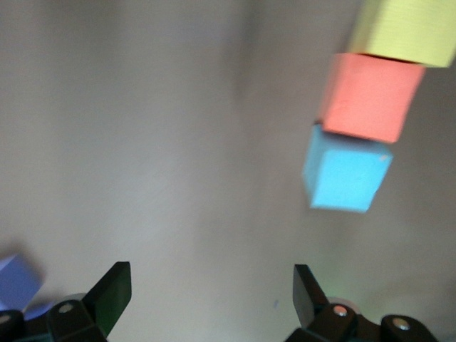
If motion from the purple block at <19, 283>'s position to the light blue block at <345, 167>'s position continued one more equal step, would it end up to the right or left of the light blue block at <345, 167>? right
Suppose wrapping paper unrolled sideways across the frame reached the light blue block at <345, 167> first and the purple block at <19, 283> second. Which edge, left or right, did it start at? right
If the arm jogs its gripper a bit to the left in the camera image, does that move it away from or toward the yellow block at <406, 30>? away from
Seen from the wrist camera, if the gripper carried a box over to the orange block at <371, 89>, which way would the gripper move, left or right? right
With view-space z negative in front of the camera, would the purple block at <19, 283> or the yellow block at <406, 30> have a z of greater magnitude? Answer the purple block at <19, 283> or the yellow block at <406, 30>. the purple block
